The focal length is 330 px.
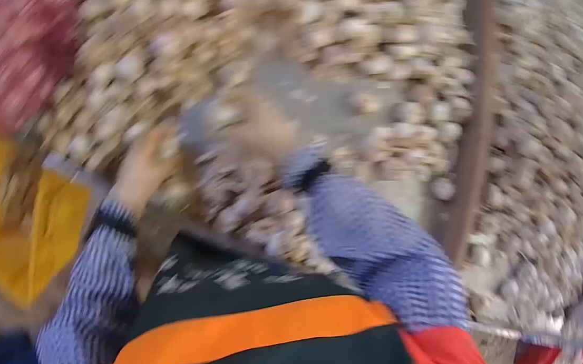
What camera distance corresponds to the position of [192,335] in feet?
0.743

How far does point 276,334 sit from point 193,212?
1.321 feet

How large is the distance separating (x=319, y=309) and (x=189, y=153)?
1.307 ft

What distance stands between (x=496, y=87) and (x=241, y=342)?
70.1 cm

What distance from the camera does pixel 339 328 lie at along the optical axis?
236mm

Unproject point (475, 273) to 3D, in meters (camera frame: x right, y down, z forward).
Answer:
(0.431, 0.214, 0.649)

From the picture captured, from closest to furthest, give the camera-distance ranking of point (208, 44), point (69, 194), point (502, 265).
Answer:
point (208, 44) < point (502, 265) < point (69, 194)

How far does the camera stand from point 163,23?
467 millimetres

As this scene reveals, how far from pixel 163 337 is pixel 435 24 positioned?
69.7cm

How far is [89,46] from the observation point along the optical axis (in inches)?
17.63

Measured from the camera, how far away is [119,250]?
390 millimetres

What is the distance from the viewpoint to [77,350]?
0.829 feet

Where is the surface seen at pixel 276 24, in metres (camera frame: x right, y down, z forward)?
(-0.026, -0.287, 0.544)

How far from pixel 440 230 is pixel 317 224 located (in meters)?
0.369

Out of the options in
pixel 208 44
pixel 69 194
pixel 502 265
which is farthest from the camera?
pixel 69 194

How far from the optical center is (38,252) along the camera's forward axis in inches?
29.22

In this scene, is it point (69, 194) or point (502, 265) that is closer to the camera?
point (502, 265)

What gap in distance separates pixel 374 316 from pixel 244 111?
357 mm

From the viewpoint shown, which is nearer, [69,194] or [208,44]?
[208,44]

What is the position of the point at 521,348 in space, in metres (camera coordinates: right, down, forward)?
(1.600, 1.158, 1.605)

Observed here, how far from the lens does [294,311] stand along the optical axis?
257mm

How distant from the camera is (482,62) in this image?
58.6 centimetres
